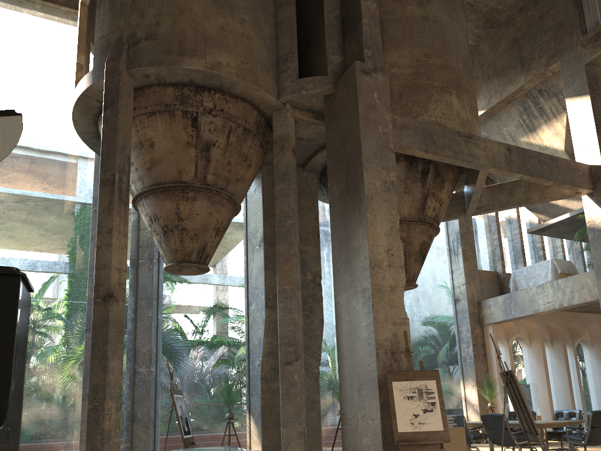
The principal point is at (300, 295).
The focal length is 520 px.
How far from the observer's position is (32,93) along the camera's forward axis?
943 inches

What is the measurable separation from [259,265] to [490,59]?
9739 millimetres

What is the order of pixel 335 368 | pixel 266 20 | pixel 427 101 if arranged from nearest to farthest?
pixel 266 20 < pixel 427 101 < pixel 335 368

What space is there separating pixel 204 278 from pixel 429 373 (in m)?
42.4

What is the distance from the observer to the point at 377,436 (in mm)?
7027

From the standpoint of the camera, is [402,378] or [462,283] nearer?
[402,378]

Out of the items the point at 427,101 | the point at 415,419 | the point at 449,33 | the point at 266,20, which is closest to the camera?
the point at 415,419

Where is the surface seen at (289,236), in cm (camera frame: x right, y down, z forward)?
(-19, -99, 868)

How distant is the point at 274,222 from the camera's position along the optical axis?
433 inches

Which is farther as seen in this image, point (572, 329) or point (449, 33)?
point (572, 329)

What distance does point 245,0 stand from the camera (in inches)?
345

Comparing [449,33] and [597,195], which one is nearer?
[449,33]

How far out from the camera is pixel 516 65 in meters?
14.1

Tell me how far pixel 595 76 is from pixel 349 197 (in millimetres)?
8354

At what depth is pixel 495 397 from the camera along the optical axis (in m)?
14.0

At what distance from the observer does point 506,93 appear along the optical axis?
14312 millimetres

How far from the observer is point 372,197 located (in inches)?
306

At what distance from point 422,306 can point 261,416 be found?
50847 millimetres

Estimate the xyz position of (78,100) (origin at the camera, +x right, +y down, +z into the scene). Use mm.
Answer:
(-3760, -3301, 8730)

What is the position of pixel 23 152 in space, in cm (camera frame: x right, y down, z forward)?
(-2259, -1166, 4211)

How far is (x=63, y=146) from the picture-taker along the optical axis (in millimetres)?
24396

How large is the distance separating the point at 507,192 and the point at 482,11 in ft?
18.1

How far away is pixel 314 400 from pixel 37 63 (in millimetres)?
22698
